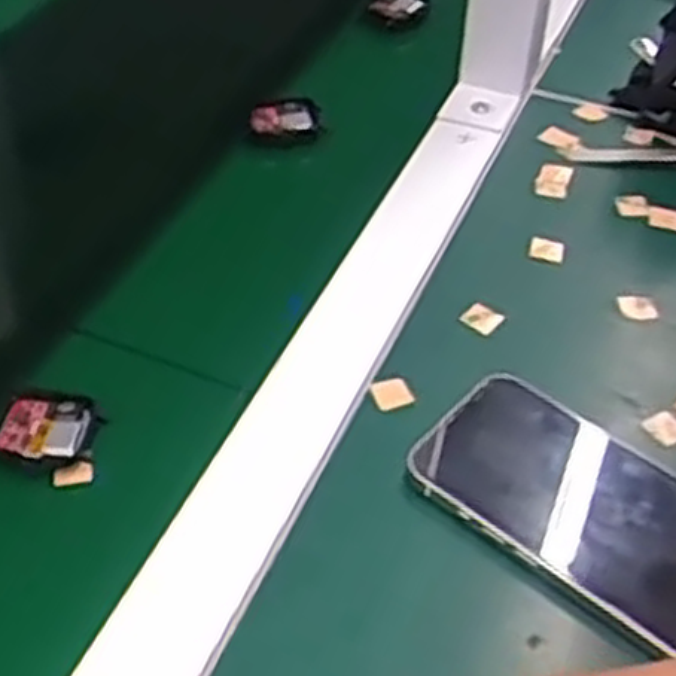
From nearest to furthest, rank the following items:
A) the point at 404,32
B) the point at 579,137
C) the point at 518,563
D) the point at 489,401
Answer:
the point at 518,563 < the point at 489,401 < the point at 579,137 < the point at 404,32

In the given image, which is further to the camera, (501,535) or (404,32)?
(404,32)

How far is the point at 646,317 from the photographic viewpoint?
1.727 feet

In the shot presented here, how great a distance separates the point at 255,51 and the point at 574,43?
32.0cm

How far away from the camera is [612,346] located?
512 millimetres

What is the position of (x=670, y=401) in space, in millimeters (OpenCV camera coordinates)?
(143, 26, 495)

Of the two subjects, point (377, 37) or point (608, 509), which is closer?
point (608, 509)

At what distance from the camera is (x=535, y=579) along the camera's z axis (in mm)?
418

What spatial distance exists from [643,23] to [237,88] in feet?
1.251

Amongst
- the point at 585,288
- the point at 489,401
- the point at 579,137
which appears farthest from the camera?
the point at 579,137

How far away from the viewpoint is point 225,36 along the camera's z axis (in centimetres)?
96.1

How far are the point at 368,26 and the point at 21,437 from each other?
1.355ft

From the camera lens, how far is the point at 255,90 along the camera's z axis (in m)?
0.994

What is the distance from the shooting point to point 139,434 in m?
0.506

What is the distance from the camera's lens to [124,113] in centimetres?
97.8

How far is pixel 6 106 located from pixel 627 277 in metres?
0.604

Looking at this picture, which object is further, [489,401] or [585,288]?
[585,288]

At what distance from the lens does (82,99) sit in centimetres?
96.1

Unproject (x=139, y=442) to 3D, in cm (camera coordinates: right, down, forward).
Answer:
(-9.3, 4.9, 50.7)

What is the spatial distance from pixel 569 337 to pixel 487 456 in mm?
95

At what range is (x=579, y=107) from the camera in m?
0.649

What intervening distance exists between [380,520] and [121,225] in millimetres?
655

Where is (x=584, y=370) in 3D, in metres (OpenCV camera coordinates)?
(0.108, 0.013, 0.499)
